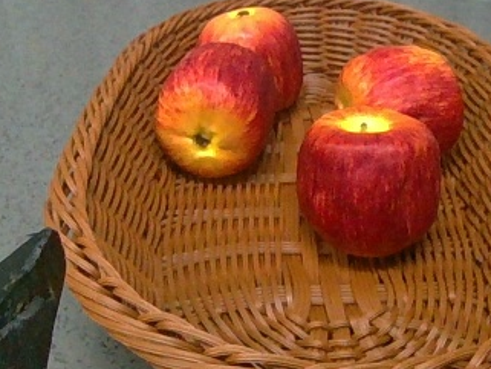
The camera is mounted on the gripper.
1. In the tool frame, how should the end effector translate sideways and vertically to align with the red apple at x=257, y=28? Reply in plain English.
Aligning the claw with the red apple at x=257, y=28 in the end effector's frame takes 0.7 cm left and 7.6 cm down.
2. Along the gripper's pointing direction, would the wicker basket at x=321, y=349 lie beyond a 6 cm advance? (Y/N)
Y
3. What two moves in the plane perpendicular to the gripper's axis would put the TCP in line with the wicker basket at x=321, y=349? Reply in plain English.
The alignment correction needed for the wicker basket at x=321, y=349 in the end effector's frame is 1.8 cm right and 13.7 cm down.
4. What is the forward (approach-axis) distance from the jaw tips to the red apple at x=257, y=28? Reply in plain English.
The approach depth from the fingertips to the red apple at x=257, y=28 is about 27.5 cm.
